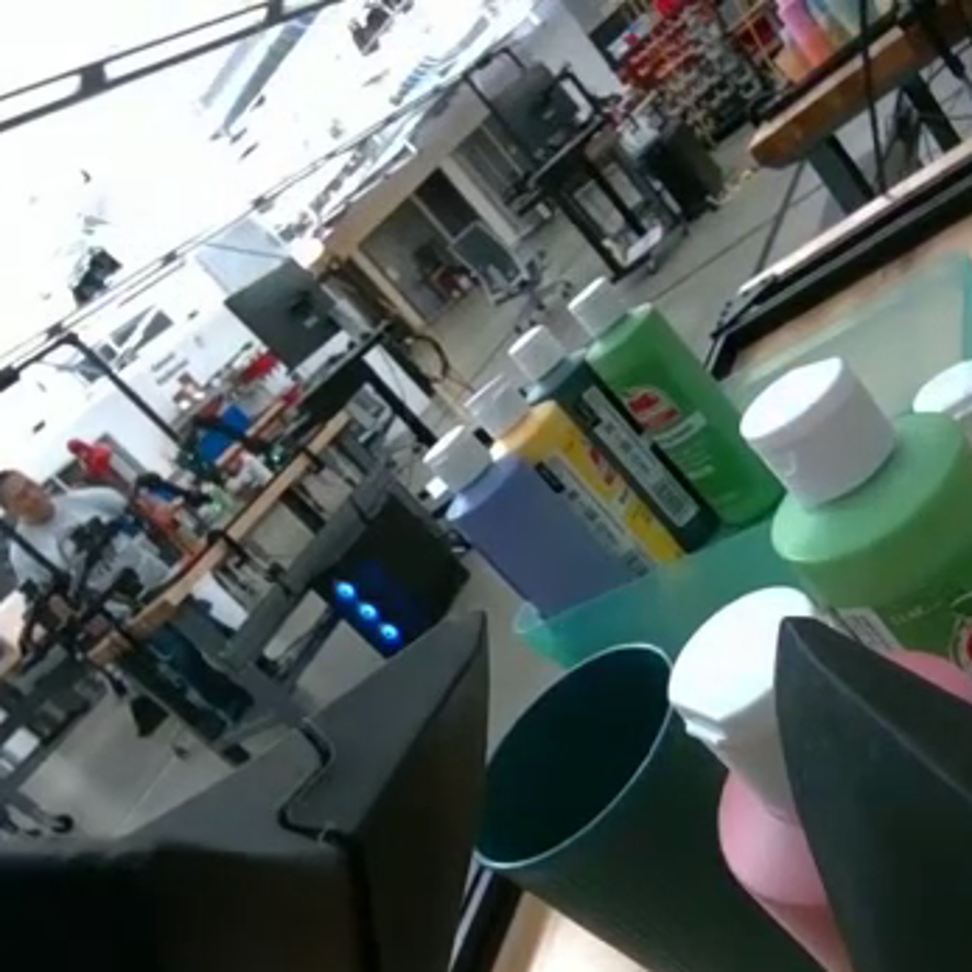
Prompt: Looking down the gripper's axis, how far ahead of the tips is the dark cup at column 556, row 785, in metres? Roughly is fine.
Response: Still 0.16 metres.

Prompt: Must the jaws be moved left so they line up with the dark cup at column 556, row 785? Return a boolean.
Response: true

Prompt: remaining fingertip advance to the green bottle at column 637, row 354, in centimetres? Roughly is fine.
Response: 40 centimetres ahead.

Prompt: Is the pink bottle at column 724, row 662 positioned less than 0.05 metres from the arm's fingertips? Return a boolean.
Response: true

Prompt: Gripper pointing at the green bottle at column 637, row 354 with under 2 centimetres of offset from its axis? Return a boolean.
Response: false

